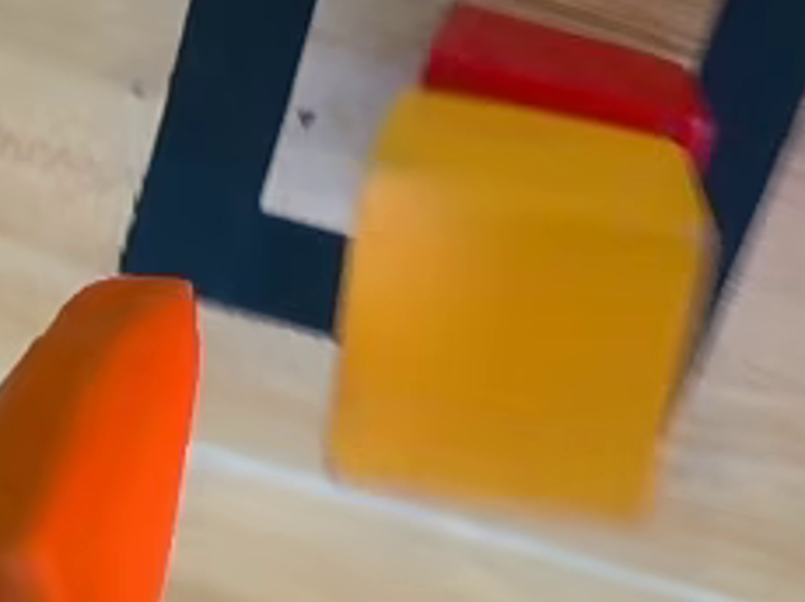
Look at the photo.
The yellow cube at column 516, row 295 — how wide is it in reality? About 3.9 centimetres.
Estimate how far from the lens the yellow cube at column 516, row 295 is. About 15.4 centimetres.
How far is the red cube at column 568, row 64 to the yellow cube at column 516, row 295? About 6.1 centimetres.
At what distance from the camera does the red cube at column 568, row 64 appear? About 20.5 centimetres.
